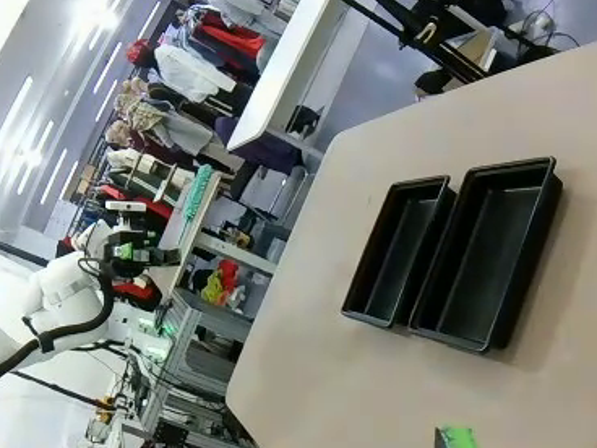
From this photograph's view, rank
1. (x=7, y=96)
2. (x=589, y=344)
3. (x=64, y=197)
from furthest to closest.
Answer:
(x=64, y=197)
(x=7, y=96)
(x=589, y=344)

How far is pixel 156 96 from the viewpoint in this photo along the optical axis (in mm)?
5591

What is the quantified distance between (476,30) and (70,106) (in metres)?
5.704

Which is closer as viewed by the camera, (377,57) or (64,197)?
(377,57)

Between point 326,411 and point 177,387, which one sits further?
point 177,387

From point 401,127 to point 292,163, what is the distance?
149.11 inches

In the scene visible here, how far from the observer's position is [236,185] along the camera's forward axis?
4.954 meters

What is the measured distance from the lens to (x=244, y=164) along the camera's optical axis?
496.5 cm

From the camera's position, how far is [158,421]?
2.620m

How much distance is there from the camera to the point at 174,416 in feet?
8.765

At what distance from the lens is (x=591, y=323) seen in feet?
1.351

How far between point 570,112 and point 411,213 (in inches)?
10.46

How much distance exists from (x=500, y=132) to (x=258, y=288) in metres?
3.647

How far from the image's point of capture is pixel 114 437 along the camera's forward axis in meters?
2.494

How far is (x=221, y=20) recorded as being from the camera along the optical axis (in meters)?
5.687

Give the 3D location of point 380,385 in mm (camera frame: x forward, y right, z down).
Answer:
(648, 94, 183)

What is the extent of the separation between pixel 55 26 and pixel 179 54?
1.471 meters

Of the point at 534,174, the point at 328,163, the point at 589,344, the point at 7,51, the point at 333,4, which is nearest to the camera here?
the point at 589,344

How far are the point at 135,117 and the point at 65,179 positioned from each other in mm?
1905

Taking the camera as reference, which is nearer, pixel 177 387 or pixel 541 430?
pixel 541 430

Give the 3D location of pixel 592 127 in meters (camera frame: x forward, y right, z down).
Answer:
(0.507, 0.278, -0.098)

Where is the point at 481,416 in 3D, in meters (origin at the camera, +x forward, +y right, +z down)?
(0.477, 0.161, 0.165)

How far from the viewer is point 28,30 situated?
4.299 m
